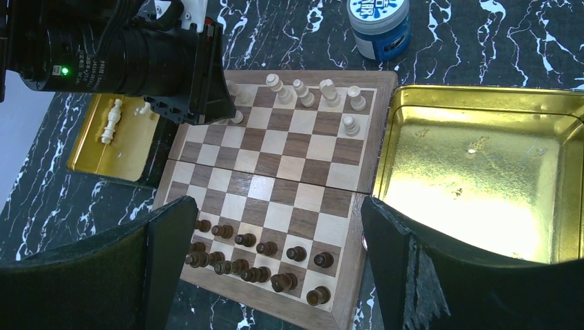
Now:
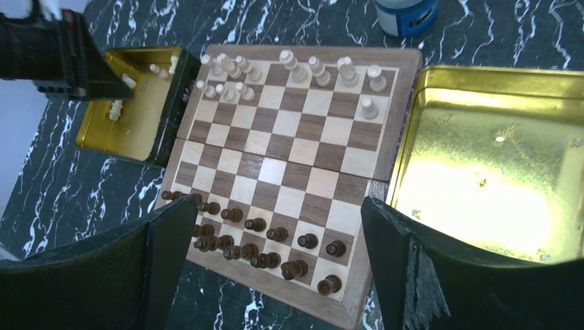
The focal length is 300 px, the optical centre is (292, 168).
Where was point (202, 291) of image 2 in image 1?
[193, 310]
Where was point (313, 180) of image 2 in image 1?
[300, 195]
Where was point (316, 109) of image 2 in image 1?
[301, 128]
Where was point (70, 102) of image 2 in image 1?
[62, 128]
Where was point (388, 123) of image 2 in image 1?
[369, 139]
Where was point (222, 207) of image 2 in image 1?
[213, 224]
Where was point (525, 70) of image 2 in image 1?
[490, 88]
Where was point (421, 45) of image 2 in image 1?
[396, 67]
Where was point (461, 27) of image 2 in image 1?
[431, 51]
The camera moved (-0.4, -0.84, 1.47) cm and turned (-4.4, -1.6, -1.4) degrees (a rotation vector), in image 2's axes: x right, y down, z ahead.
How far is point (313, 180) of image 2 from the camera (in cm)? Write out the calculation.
Same point in image 1: (300, 195)
Lens distortion: small
Corrected for the turn = (300, 195) rotated by (4.4, 1.6, 1.4) degrees = (308, 172)
Disparity in y = 172 - 180 = -8 px, too small to triangulate
Estimated depth ≈ 31.8 cm
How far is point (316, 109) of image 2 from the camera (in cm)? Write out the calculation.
Same point in image 1: (301, 128)
Lens distortion: small
Corrected for the turn = (301, 128) rotated by (4.4, 1.6, 1.4) degrees = (311, 105)
Disparity in x = 311 - 316 = -5 px, too small to triangulate
Estimated depth ≈ 33.5 cm
